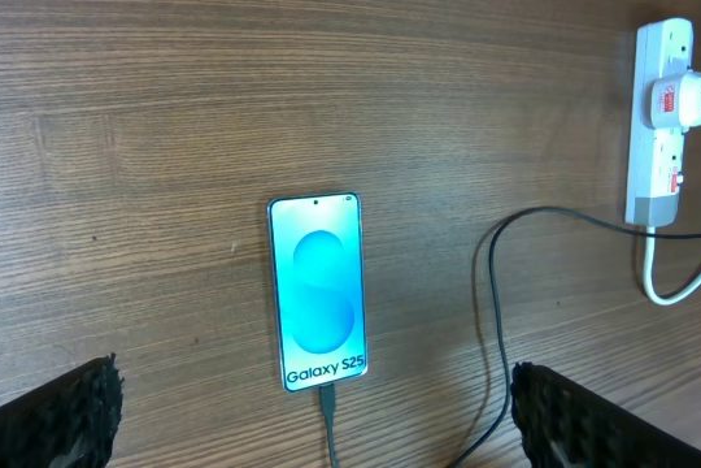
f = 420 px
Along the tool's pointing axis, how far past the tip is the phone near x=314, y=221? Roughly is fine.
21 cm

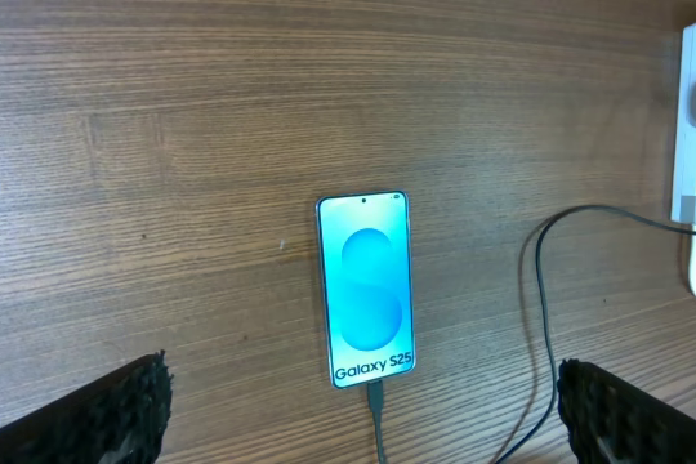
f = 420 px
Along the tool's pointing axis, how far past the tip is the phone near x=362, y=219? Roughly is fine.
21 cm

